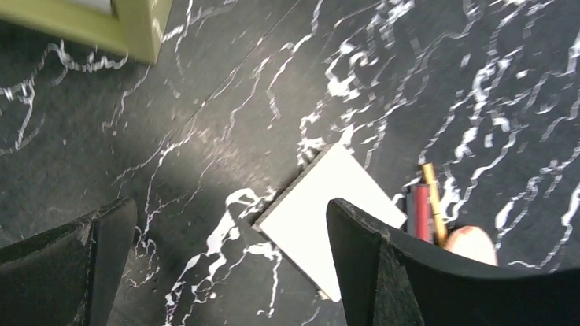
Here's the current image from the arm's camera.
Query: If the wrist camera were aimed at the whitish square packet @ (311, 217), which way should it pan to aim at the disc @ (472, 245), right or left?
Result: right
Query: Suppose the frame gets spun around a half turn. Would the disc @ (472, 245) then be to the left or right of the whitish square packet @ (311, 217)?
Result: left
